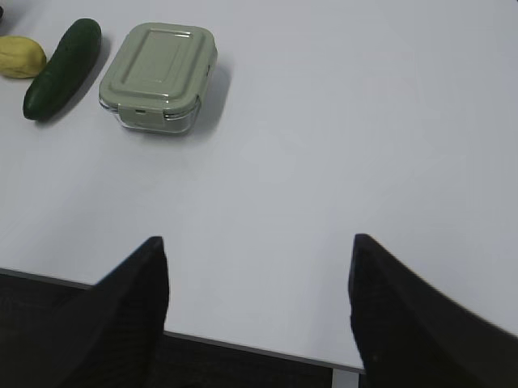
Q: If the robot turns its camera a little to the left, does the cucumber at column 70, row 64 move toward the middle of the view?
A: yes
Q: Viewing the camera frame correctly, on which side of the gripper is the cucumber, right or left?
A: left
